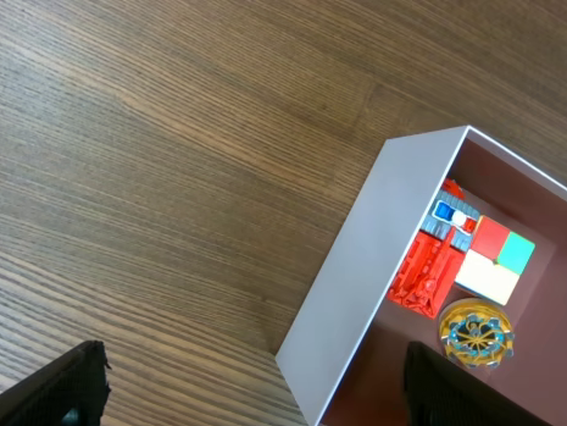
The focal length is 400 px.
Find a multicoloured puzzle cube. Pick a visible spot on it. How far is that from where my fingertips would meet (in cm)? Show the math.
Where the fingertips would meet: pixel (253, 361), depth ≈ 9.5 cm
Multicoloured puzzle cube: pixel (498, 255), depth ≈ 26.9 cm
Forward = object depth - fingertip depth = 26.9 - 9.5 = 17.4 cm
Right of the fingertips ≈ 16.6 cm
Down from the fingertips ≈ -1.0 cm
Total distance = √(forward² + right² + down²) = √(17.4² + 16.6² + (-1.0)²) = 24.1 cm
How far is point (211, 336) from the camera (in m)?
0.29
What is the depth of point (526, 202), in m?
0.28
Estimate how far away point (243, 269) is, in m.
0.29
